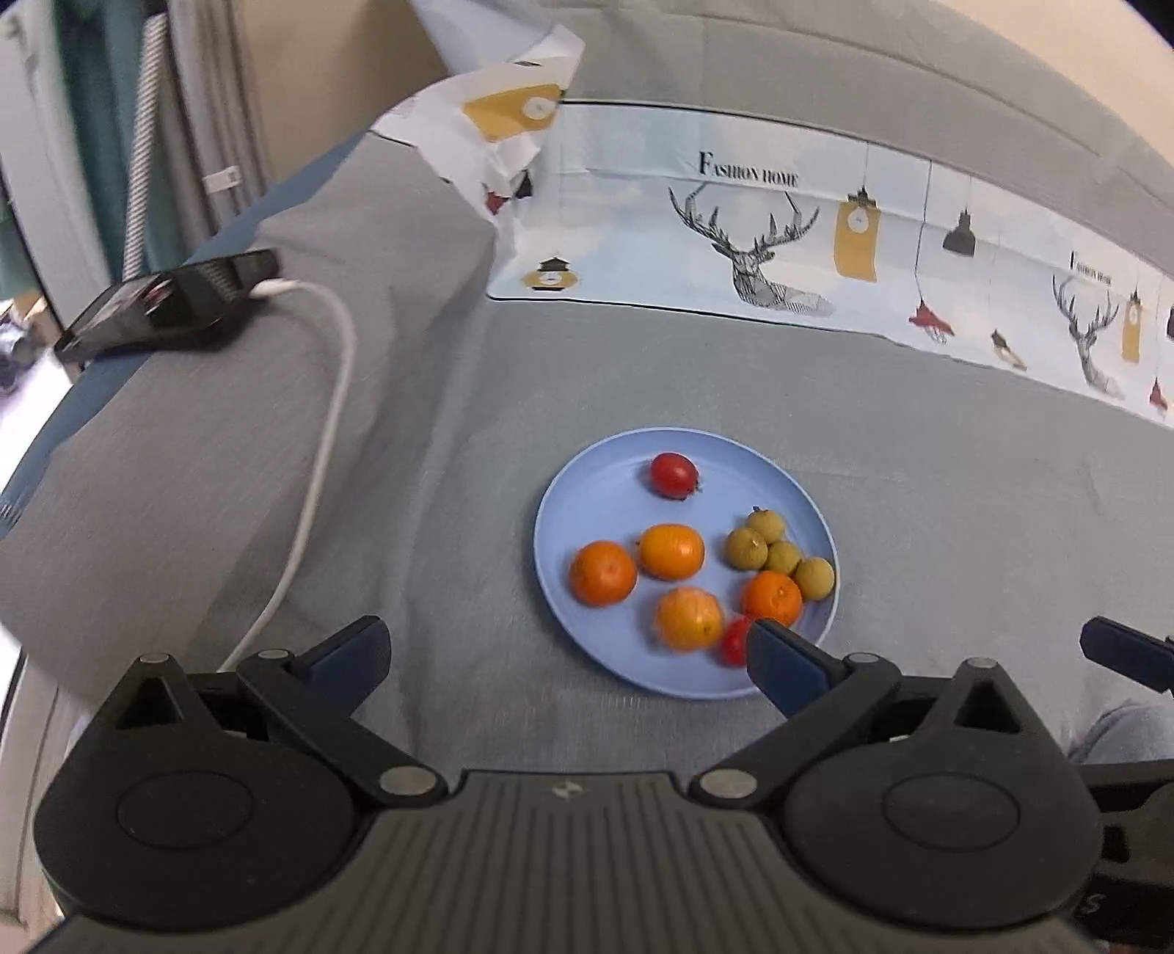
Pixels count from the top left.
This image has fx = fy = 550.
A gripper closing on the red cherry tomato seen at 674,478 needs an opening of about 33 mm.
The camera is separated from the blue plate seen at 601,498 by 356 mm.
